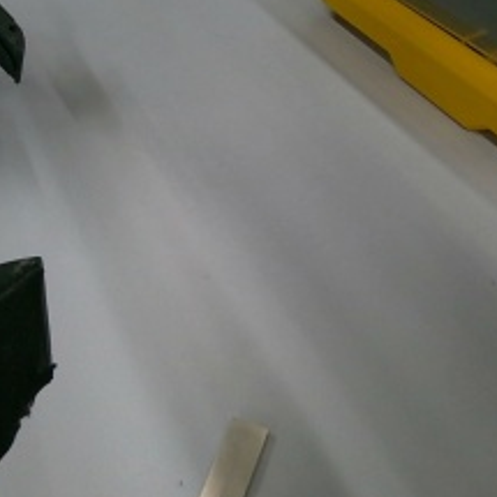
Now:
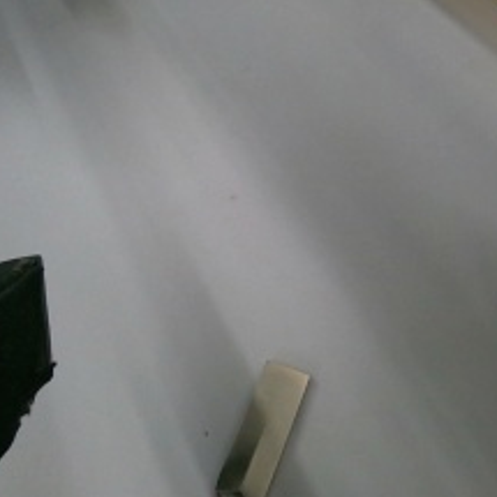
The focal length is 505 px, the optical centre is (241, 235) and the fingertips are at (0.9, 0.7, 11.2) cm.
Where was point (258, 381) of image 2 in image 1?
[224, 435]
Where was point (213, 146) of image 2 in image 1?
[190, 231]
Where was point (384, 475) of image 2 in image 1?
out of view
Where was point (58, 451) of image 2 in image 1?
[50, 496]
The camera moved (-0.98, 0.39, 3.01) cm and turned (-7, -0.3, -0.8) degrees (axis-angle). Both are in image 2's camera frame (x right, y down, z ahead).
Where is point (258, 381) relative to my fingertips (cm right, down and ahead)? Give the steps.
Same point in image 1: (224, 435)
Lens distortion: small
Without the rotation = (224, 435) rotated by (7, 0.3, 0.8) degrees = (225, 366)
Disparity in x = 225 - 258 = -33 px
Pixels from centre = 225 - 241 = -16 px
Depth = (focal length * move right - pixels from centre * move ahead) / disparity = (505 * (-0.98) - (-16) * 3.01) / (-33) = (-494.9 - (-48.16)) / (-33) = -446.74 / (-33) = 13.5 cm
Right of the camera = (x - centre x) * depth / focal length = (258 - 241) * 13.5 / 505 = 0.5 cm
Down from the camera = (y - centre y) * depth / focal length = (381 - 235) * 13.5 / 505 = 3.9 cm
Offset = (right, down, depth) - fingertips = (0.5, 3.9, 13.5) - (0.9, 0.7, 11.2) = (-0.4, 3.2, 2.3) cm
Between the fingers? no
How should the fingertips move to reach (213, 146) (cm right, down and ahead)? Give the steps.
Same point in image 1: (190, 231)
Lens distortion: small
Without the rotation = (190, 231) rotated by (7, 0.3, 0.8) degrees = (193, 168)
Disparity in y = 168 - 146 = 22 px
Pixels from centre = 168 - 235 = -67 px
Depth = (focal length * move down - pixels from centre * move ahead) / disparity = (505 * 0.39 - (-67) * 3.01) / 22 = (196.95 - (-201.67)) / 22 = 398.62 / 22 = 18.1 cm
Right of the camera = (x - centre x) * depth / focal length = (213 - 241) * 18.1 / 505 = -1.0 cm
Down from the camera = (y - centre y) * depth / focal length = (146 - 235) * 18.1 / 505 = -3.2 cm
Offset = (right, down, depth) - fingertips = (-1.0, -3.2, 18.1) - (0.9, 0.7, 11.2) = (-1.9, -3.9, 6.9) cm
Between the fingers? no
